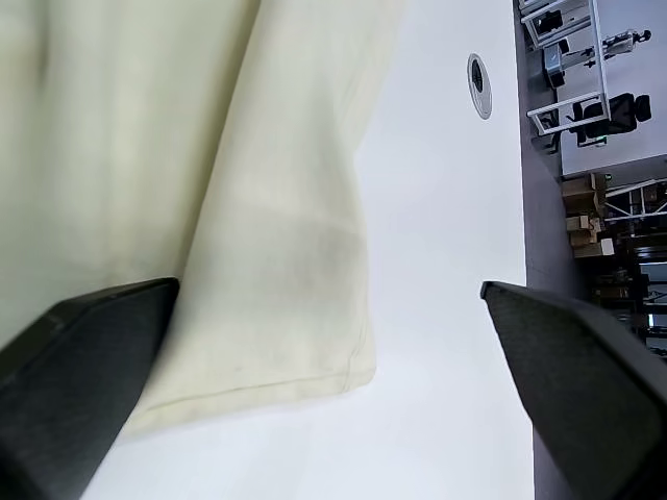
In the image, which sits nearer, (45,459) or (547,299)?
(45,459)

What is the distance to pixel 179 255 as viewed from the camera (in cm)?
9.3

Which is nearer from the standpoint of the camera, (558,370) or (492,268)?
(558,370)

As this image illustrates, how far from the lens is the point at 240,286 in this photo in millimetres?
103

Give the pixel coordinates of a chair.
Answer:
(616, 108)

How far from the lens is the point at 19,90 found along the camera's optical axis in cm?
6.6

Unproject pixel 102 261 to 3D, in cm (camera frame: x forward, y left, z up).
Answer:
(8.0, 5.8, 0.1)

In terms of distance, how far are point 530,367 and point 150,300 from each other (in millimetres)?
94

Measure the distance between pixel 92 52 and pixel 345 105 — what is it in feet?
0.329

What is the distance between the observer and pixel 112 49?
0.260 ft

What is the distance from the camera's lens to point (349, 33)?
0.507ft

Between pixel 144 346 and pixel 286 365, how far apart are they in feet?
0.174

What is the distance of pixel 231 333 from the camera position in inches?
3.94

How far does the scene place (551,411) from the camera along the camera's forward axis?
0.068m

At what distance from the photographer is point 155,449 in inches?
3.37

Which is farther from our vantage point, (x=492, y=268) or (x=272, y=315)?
(x=492, y=268)

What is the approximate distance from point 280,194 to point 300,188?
0.035ft

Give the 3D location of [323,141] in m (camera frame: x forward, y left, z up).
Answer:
(0.133, 0.003, 0.053)
